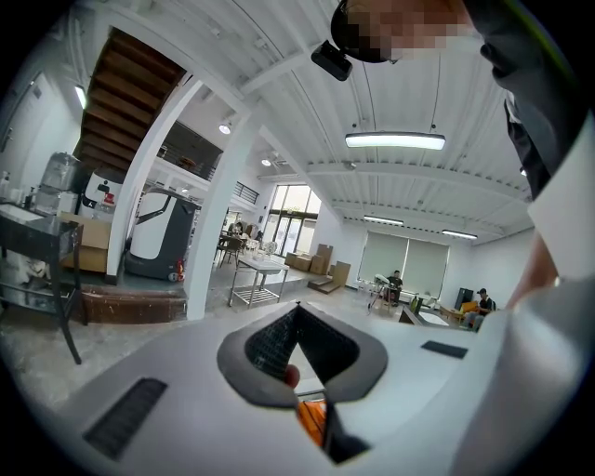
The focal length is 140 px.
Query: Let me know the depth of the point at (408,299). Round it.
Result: 3.98 m
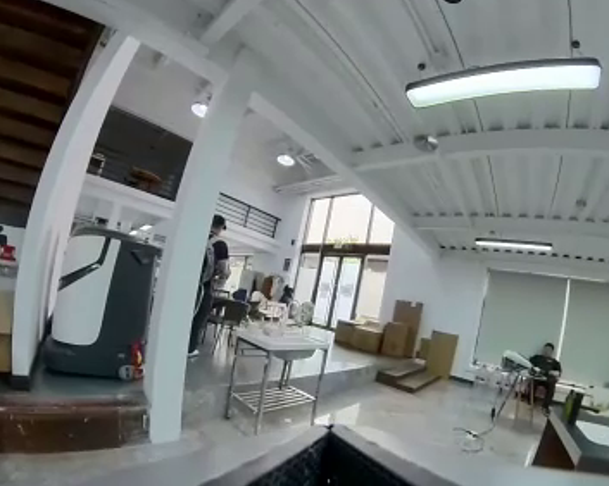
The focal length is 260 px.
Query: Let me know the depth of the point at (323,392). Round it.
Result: 2.72 m
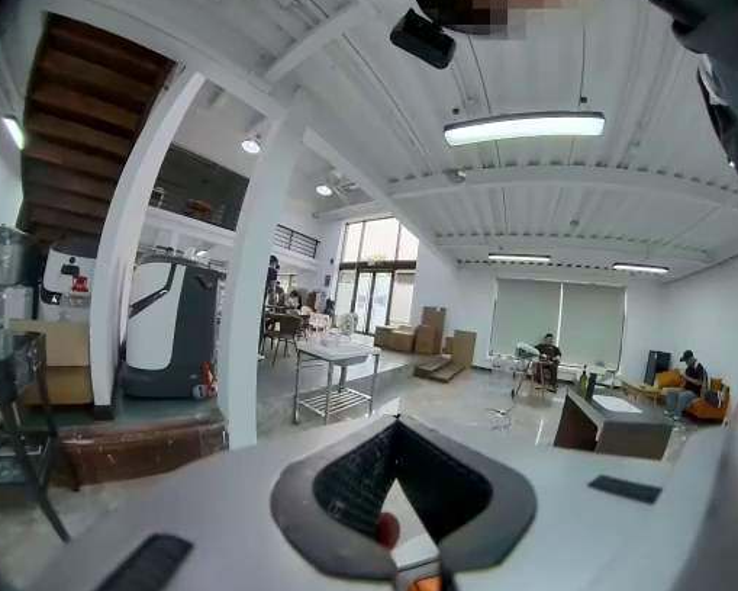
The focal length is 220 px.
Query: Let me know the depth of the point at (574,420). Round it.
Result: 0.97 m
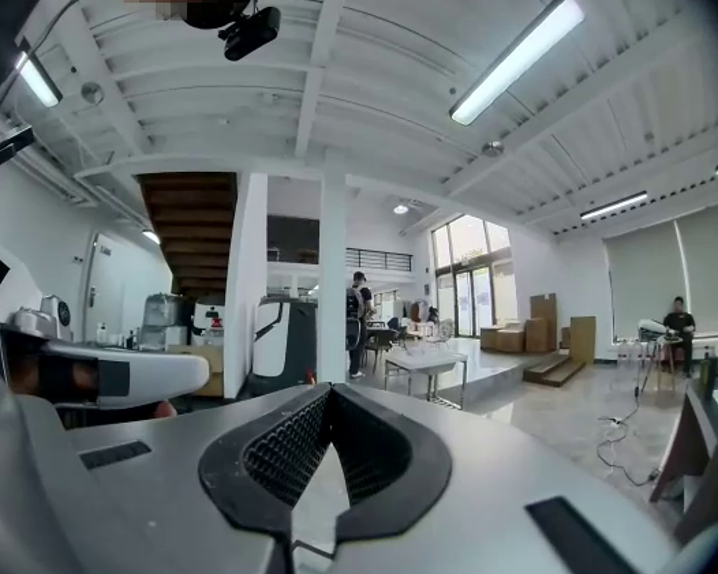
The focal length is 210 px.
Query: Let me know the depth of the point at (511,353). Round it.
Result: 3.80 m
